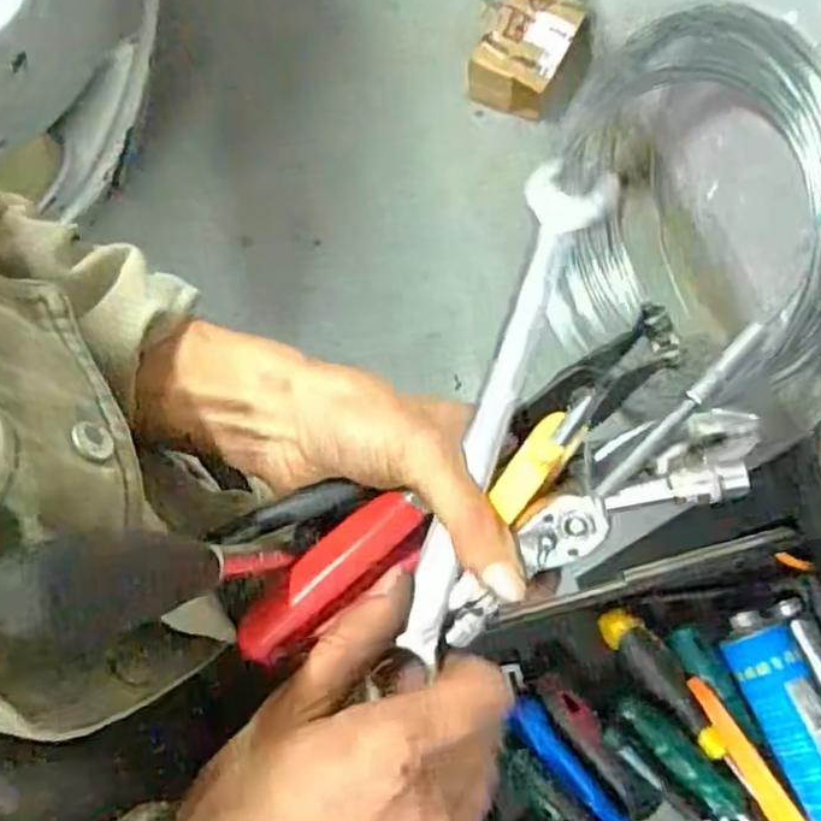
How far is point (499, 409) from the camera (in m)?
0.334
